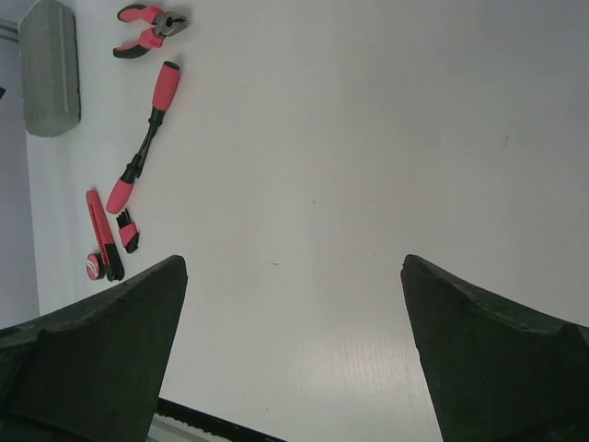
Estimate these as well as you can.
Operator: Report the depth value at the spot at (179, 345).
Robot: The depth is 45.1 centimetres.
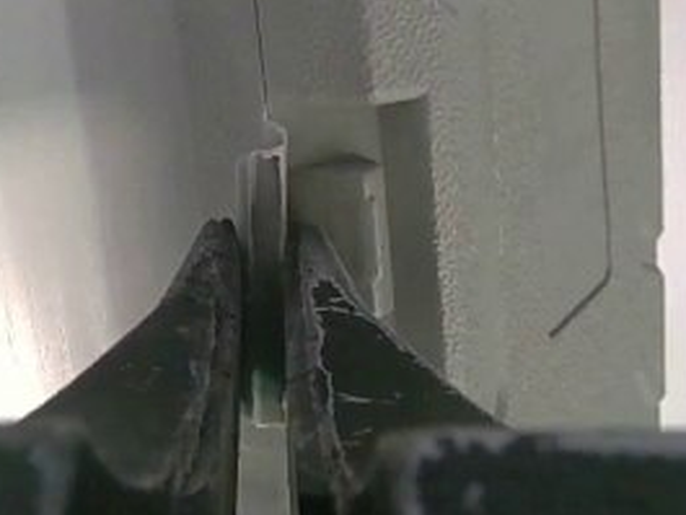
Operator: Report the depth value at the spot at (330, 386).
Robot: The depth is 8.9 centimetres.
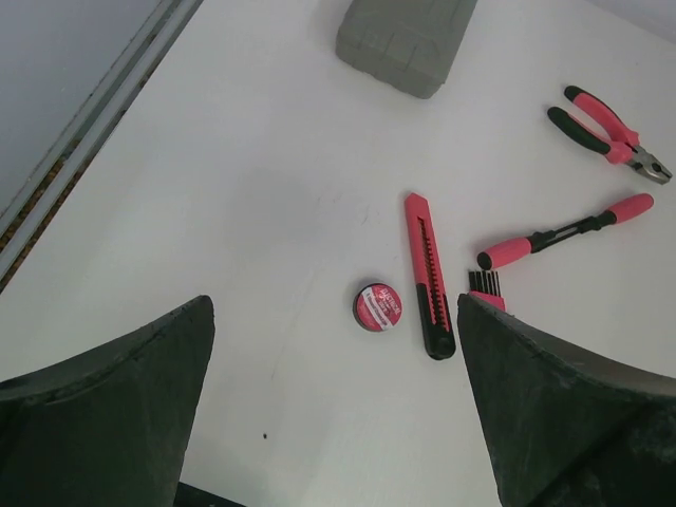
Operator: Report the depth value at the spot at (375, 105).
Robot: The depth is 43.9 centimetres.
